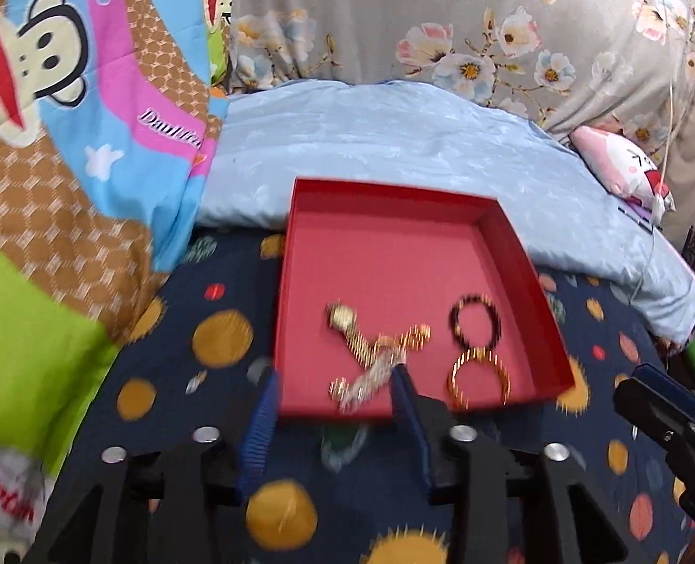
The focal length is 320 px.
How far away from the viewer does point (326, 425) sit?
0.714 ft

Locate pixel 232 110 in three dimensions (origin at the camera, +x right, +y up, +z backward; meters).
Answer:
(-0.267, 0.410, -0.655)

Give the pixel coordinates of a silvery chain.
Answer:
(365, 383)

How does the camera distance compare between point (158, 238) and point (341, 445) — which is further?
point (158, 238)

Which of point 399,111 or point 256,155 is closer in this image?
point 256,155

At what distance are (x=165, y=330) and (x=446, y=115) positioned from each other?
0.925m

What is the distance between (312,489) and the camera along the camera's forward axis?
182mm

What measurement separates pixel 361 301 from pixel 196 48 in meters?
0.613

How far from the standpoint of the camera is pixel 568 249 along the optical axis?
0.399 metres

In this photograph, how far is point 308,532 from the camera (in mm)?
159

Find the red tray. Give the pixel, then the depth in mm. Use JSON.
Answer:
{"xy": [513, 243], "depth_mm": 319}

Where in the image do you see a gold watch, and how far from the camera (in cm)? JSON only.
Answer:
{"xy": [344, 318], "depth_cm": 26.9}

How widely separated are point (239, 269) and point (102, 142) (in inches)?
10.39

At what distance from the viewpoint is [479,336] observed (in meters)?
0.287

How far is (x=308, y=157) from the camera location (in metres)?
0.477

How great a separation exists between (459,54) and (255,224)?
3.104 ft

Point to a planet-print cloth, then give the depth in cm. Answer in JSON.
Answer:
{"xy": [386, 551], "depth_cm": 15.3}

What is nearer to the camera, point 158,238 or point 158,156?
point 158,238

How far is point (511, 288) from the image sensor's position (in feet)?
1.039

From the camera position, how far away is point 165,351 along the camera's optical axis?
0.248 metres

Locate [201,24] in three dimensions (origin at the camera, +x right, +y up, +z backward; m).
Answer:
(-0.302, 0.557, -0.473)

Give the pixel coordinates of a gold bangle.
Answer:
(480,378)

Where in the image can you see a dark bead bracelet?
(476, 319)
